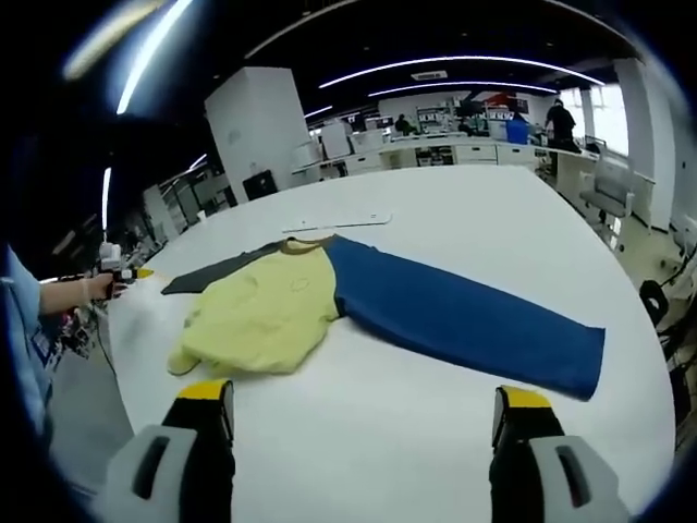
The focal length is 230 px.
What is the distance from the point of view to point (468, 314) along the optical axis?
0.723 feet

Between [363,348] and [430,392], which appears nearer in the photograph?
[430,392]

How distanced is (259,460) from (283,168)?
3151 mm

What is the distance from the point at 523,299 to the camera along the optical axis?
0.700 feet

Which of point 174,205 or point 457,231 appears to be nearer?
point 457,231

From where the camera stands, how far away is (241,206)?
1.309 meters

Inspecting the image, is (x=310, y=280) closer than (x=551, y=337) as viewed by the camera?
No

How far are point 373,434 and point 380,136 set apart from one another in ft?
8.619

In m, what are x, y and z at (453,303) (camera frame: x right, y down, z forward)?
(0.103, 0.027, 0.239)

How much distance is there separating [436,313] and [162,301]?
0.665 meters

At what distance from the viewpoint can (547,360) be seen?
0.146 meters

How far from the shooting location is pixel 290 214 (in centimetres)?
73.5

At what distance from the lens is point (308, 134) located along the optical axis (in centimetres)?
295.2

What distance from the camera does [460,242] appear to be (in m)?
0.342

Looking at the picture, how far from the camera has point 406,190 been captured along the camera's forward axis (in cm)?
64.0

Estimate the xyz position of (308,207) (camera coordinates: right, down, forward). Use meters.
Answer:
(-0.173, -0.240, 0.736)

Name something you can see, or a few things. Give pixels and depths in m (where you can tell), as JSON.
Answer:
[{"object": "thin flat white strip", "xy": [338, 223], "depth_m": 0.528}, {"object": "office chair", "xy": [606, 174]}, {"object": "blue sleeve", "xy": [468, 321], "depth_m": 0.212}]

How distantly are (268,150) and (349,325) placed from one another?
9.999 ft
